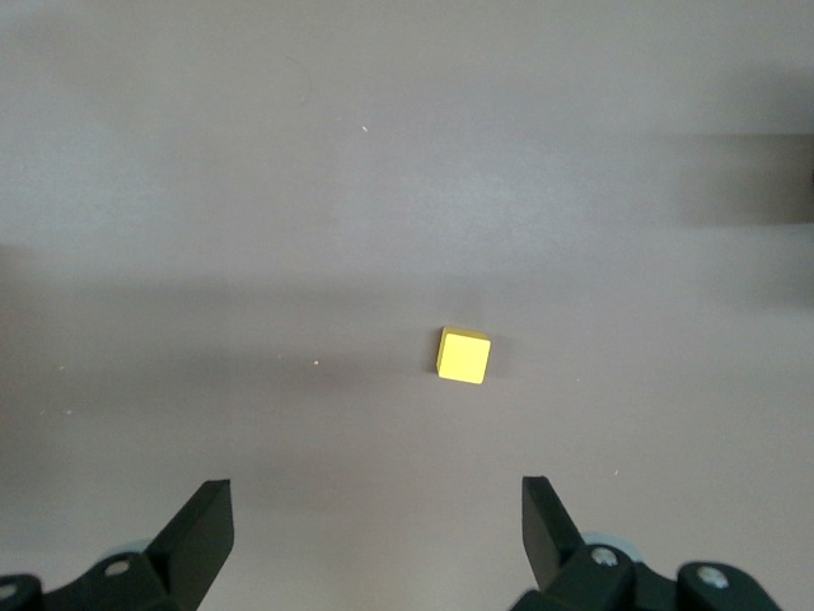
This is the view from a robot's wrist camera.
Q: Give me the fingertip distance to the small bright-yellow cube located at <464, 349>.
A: Looks like 38 centimeters.
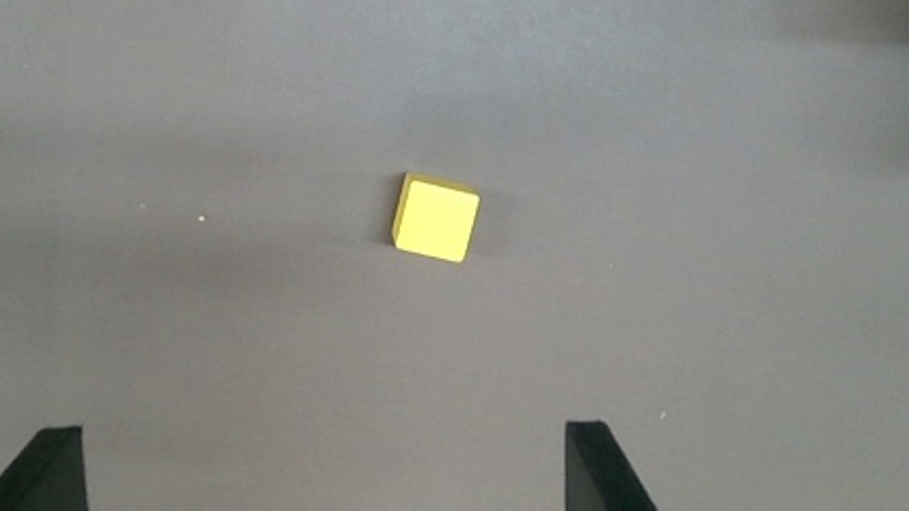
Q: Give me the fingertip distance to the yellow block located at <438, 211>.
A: Looks like 41 centimeters.
